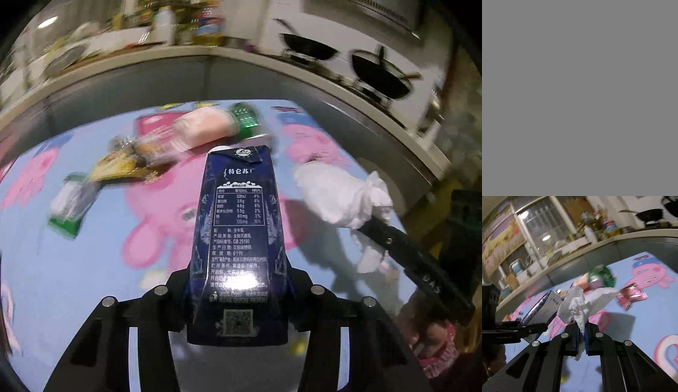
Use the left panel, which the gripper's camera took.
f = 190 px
check: width of the dark blue milk carton at <238, 238> < 8 centimetres? True or false? Answer: true
which one is more distant the green cap at <246, 121> or the table at <90, 271> Answer: the green cap
What depth would a depth sensor at the camera report for the yellow snack wrapper at <121, 166>, in centimetres? Roughly is fine. Don't use digits. Answer: twenty centimetres
What's the depth to the dark blue milk carton at <238, 238>, in centimetres? Roughly is fine. Don't use digits. Answer: eight centimetres
how far is the table at <90, 271> from the dark blue milk carton at <238, 238> in real life
[centimetres] Roughly is fine. Don't use digits. Answer: seventeen centimetres
